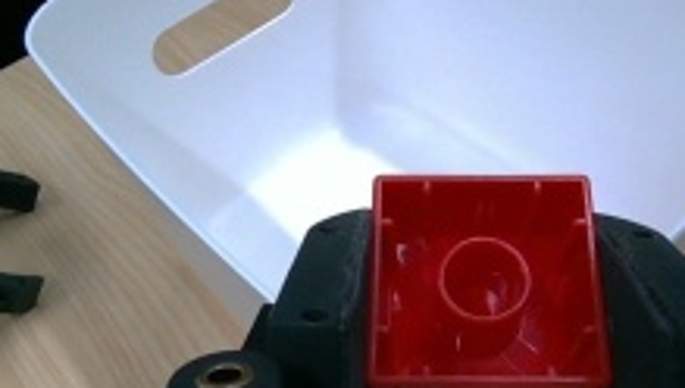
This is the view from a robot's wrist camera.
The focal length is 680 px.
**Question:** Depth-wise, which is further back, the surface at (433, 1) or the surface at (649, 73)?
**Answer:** The surface at (433, 1) is deeper.

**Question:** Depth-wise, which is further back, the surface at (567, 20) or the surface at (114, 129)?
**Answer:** The surface at (114, 129) is deeper.

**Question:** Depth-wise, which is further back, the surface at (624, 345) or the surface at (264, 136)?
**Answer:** The surface at (264, 136) is deeper.

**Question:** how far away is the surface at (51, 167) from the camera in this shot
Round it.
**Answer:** 19 inches.

